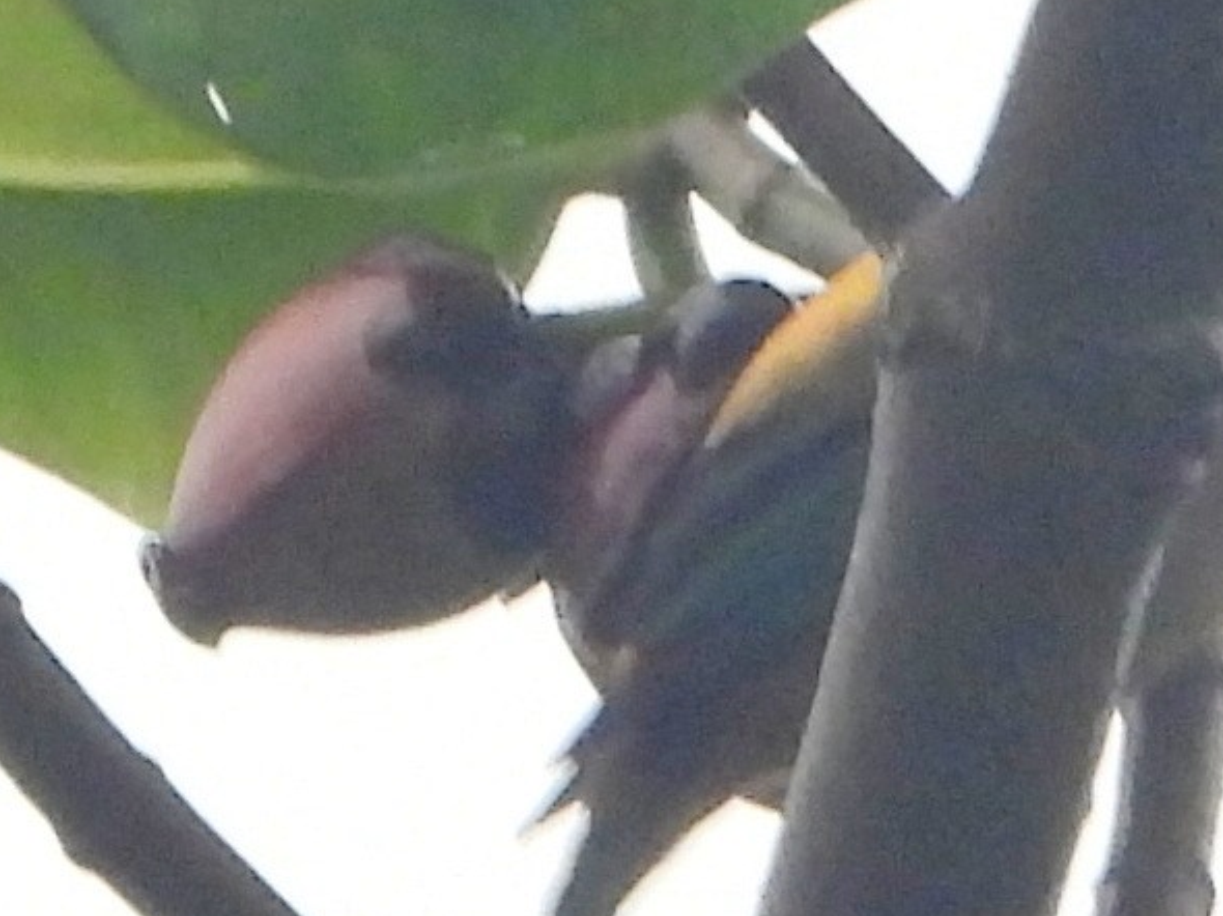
Query: Can you tell me which is farther away, the surface at (467, 30) or the red fruit located at (367, 454)?
Result: The red fruit located at (367, 454).
Query: How far does the red fruit located at (367, 454) sit from the surface at (370, 363)? [inches]
Result: ~0.4 inches.
Query: depth from camera for the surface at (351, 477)
[inches]
Result: ~19.9 inches.
Query: Find the distance between the surface at (647, 434) and the camera. [inches]
Result: ~20.3 inches.
Query: Work out how far the surface at (370, 363) is from the camera's viewpoint. [inches]
Result: ~20.1 inches.
Query: Distance of the surface at (647, 434) relative to the surface at (351, 477)? [inches]
Result: ~1.2 inches.
